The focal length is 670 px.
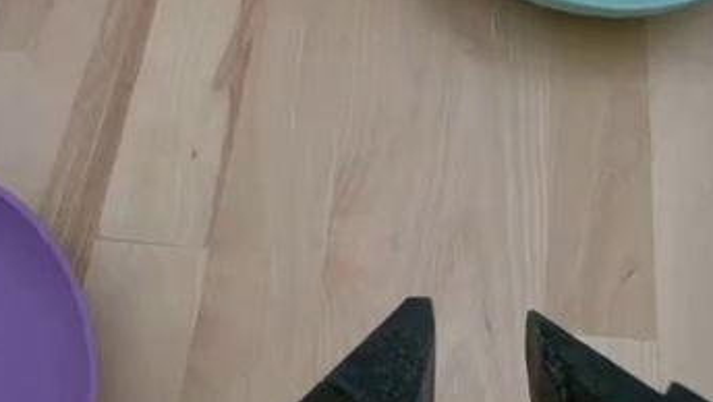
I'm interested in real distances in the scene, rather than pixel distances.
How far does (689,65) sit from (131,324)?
0.28 meters

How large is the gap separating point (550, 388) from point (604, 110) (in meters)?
0.24

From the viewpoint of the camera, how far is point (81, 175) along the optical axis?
288 millimetres

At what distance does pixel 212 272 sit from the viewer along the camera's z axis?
0.28 metres

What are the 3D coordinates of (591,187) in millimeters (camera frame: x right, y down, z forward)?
(104, -6, 290)

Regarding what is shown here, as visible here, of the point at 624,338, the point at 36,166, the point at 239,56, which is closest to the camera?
the point at 624,338

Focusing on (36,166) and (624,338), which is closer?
(624,338)

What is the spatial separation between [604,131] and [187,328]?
19.9cm

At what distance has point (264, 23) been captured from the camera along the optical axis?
1.037ft

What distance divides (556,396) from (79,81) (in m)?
0.27

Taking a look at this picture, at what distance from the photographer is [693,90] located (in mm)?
308

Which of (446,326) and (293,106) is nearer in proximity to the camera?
(446,326)

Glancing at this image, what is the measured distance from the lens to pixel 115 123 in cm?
29.7

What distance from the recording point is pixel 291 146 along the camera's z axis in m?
0.29

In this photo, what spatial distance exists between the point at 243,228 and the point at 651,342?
174 mm

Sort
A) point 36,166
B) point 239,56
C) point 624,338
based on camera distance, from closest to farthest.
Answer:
point 624,338, point 36,166, point 239,56

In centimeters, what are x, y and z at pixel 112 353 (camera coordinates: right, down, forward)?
(-9.3, 5.8, 26.3)

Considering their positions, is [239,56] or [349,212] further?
[239,56]

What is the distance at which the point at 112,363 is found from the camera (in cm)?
26.2

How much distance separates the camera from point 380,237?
0.28 metres

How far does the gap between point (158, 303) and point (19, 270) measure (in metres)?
0.05

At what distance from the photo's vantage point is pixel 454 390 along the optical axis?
259mm

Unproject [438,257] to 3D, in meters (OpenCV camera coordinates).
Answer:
(0.035, 0.024, 0.278)
